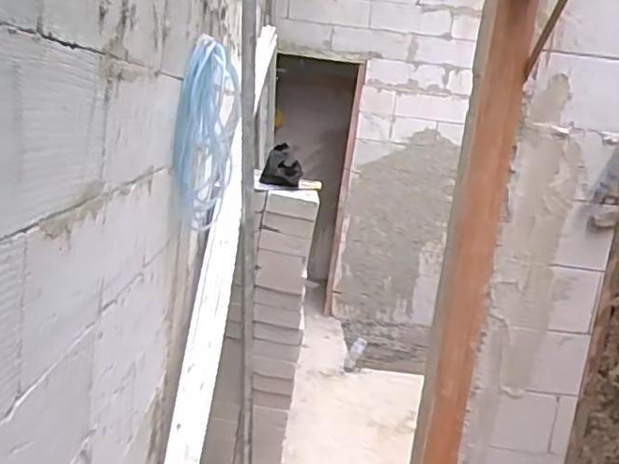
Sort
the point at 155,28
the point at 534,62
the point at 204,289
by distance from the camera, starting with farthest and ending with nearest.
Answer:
the point at 204,289 → the point at 534,62 → the point at 155,28

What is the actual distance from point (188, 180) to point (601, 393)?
3.696 ft

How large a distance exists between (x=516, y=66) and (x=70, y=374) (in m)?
1.364

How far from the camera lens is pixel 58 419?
0.837 meters

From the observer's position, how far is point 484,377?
6.375 feet

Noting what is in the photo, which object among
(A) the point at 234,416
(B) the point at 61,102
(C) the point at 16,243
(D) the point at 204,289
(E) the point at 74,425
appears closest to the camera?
(C) the point at 16,243

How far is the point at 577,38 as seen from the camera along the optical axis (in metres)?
1.711

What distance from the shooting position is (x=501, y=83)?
66.52 inches

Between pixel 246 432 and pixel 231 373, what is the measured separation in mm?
317

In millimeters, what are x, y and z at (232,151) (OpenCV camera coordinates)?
(-252, -262, 2018)

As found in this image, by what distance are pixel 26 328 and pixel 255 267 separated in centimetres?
165.1

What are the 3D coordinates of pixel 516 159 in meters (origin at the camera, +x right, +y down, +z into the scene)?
(0.598, -0.211, 1.807)

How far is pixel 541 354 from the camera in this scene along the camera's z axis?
193.0 centimetres

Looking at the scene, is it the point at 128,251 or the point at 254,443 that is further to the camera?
the point at 254,443

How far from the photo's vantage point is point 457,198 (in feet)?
6.078

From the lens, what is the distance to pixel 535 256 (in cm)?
187.1

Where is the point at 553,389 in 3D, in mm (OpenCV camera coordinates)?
(765, 493, 1960)

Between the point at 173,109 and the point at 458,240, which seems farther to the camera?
the point at 458,240

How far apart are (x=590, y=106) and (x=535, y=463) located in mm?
1137

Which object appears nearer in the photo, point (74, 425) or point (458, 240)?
point (74, 425)

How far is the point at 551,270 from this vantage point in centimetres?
188.1

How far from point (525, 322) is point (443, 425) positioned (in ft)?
1.315

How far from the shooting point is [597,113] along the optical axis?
70.08 inches
